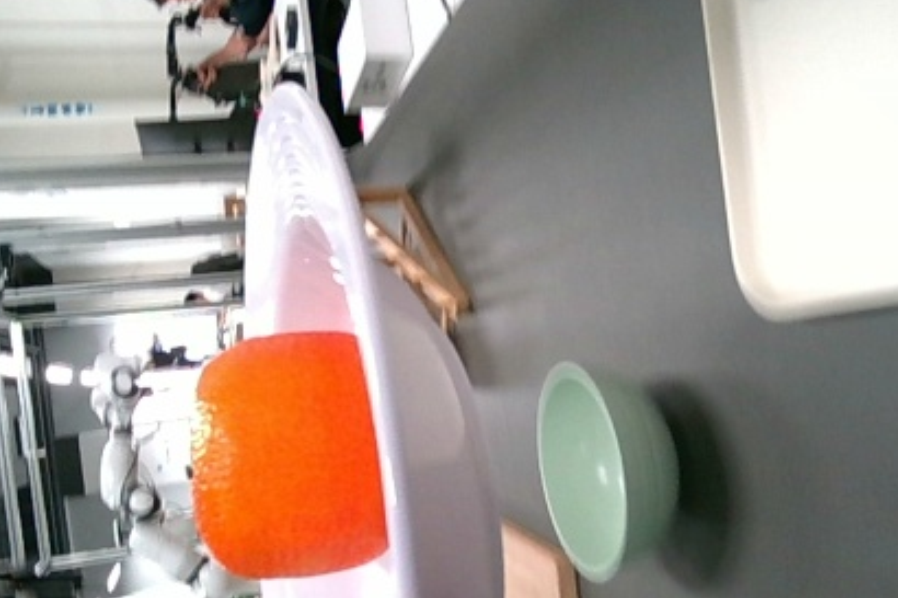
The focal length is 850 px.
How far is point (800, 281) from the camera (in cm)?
39.7
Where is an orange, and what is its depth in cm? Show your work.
Pixel: (288, 485)
Endpoints: (270, 338), (295, 575)
Span in pixels = √((295 − 270)² + (575 − 338)²) = 238 px
True span ≈ 5.9 cm
Distance = focal length × true span ÷ span in pixels = 850 × 5.9 ÷ 238 = 21.1 cm
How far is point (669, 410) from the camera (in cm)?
52.9
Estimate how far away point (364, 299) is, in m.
0.144
